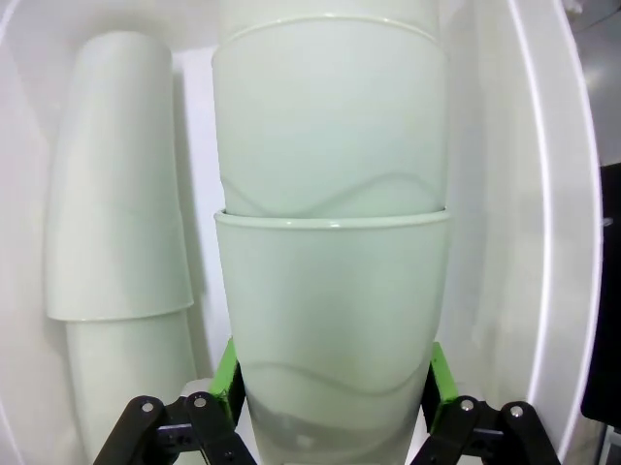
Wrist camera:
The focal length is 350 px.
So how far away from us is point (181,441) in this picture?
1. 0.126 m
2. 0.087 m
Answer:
2
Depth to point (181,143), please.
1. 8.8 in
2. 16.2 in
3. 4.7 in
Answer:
2
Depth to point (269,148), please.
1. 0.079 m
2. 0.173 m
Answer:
1
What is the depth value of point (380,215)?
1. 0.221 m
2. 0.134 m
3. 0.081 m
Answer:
3
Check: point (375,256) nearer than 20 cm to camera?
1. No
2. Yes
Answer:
2
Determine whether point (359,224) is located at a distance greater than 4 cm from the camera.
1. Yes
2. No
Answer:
1
